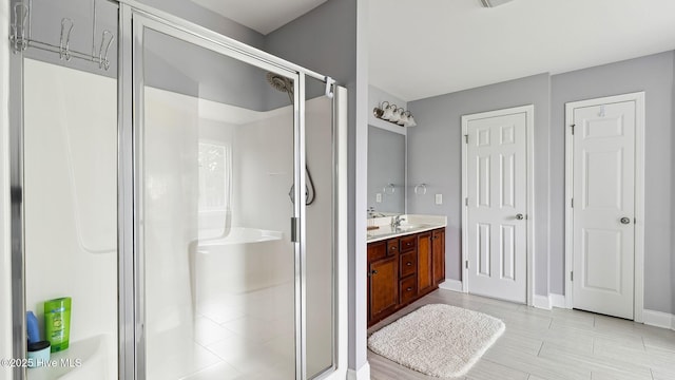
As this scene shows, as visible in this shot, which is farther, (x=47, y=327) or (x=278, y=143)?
(x=278, y=143)

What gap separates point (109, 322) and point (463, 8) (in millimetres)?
2746

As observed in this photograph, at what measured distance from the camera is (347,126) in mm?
1955

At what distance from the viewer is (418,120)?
4.24m

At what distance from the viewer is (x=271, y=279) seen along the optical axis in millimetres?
2020

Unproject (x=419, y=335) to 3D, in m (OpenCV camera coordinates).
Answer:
(0.69, 1.22, 2.58)

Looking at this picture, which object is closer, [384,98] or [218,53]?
[218,53]

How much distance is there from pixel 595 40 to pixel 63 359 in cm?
404

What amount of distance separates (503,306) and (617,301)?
1.00 meters

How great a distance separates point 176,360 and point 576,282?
3.72 meters

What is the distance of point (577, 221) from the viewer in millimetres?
3219

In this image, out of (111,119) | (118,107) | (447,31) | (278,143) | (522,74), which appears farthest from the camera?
(522,74)

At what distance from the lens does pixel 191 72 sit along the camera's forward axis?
1.66m

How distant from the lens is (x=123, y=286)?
3.72 ft

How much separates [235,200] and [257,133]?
44 centimetres

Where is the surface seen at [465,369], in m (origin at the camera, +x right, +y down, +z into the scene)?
(0.87, 1.22, 2.08)

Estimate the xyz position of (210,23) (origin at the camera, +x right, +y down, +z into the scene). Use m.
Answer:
(-0.90, -1.18, 2.18)

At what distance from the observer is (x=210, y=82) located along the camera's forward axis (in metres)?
1.75

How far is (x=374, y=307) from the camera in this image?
266 cm

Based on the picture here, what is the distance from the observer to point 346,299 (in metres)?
1.94

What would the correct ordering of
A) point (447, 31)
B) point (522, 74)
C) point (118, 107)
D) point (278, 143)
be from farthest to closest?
point (522, 74), point (447, 31), point (278, 143), point (118, 107)

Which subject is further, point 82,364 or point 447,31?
point 447,31

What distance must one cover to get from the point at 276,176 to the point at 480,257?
9.58 ft
